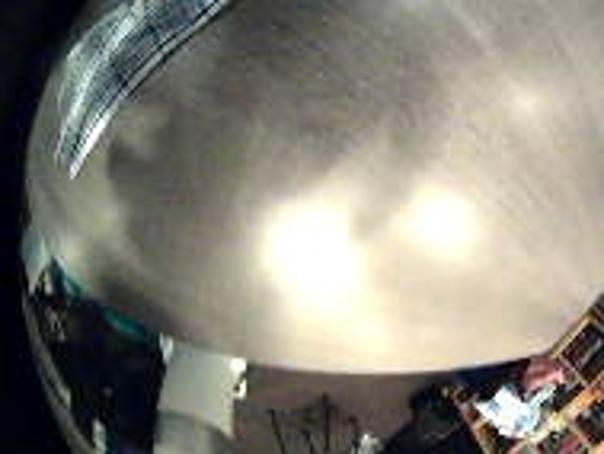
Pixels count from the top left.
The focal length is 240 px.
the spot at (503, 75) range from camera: 0.105 m.
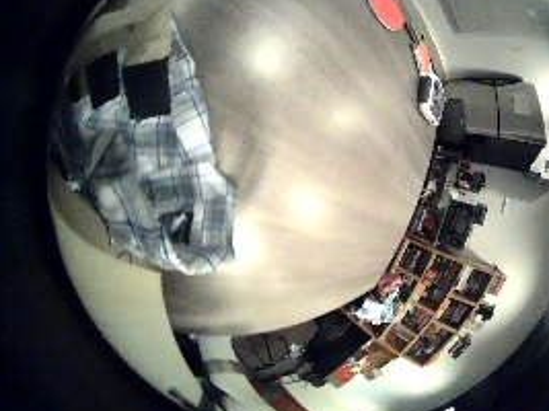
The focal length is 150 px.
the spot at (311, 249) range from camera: 0.297 m.
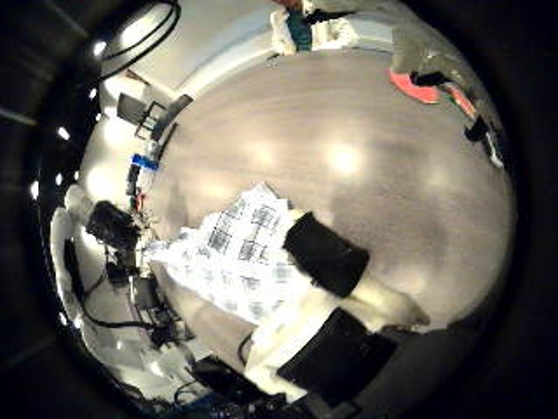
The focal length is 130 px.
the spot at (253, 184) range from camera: 0.287 m.
